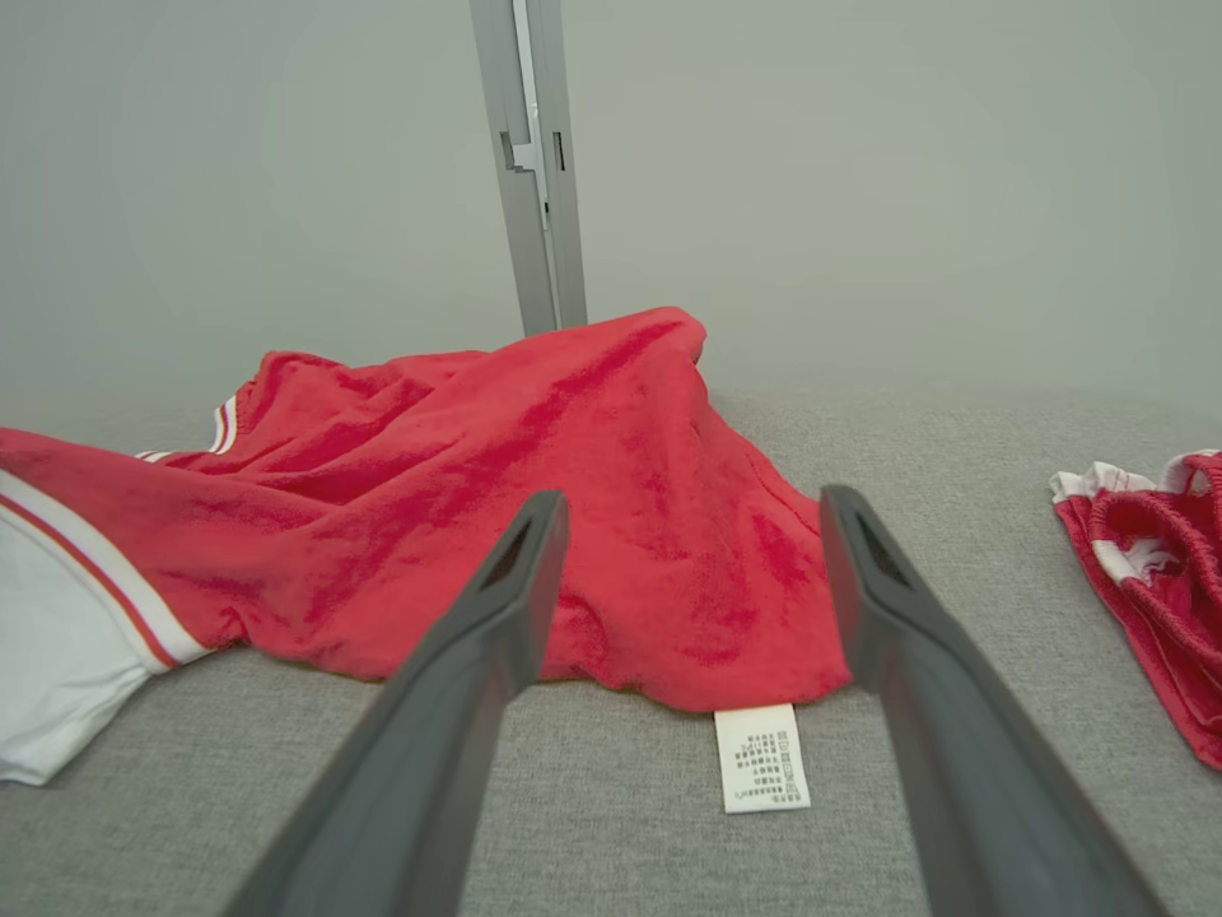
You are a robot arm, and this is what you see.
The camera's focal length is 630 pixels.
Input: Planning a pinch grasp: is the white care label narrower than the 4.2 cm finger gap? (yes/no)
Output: yes
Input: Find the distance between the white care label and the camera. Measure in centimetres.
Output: 20.1 cm
